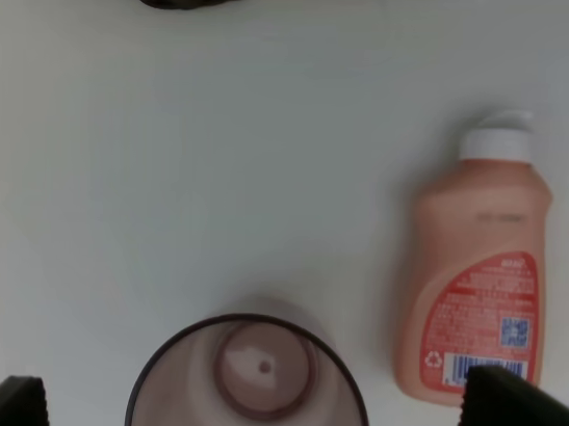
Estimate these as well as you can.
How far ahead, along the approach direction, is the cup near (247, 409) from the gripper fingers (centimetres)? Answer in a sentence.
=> The approach-axis offset between the TCP and the cup near (247, 409) is 12.4 centimetres.
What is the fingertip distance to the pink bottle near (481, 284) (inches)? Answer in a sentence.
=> Measured at the fingertips, my distance to the pink bottle near (481, 284) is 5.6 inches.
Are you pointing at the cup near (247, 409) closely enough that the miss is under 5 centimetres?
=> nope
